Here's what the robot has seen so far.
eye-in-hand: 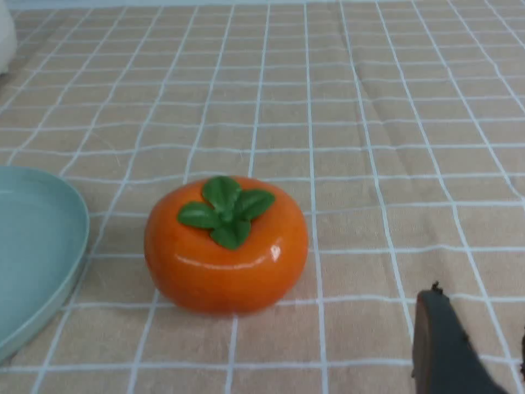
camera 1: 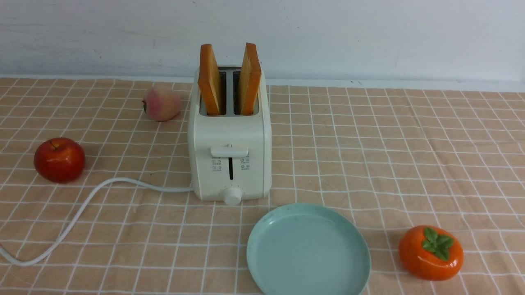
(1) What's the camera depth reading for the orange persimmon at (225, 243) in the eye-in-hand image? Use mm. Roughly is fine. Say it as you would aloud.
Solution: Two hundred thirty-eight millimetres.
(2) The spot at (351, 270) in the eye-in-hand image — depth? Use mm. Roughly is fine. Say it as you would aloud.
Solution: Two hundred eighty-eight millimetres.
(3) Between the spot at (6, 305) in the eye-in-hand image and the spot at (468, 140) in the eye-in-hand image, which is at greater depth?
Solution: The spot at (468, 140) in the eye-in-hand image.
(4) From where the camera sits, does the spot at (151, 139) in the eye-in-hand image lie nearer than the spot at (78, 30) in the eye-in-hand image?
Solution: Yep.
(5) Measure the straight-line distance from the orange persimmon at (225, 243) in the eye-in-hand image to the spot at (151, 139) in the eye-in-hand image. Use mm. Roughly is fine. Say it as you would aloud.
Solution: Two hundred thirteen millimetres.
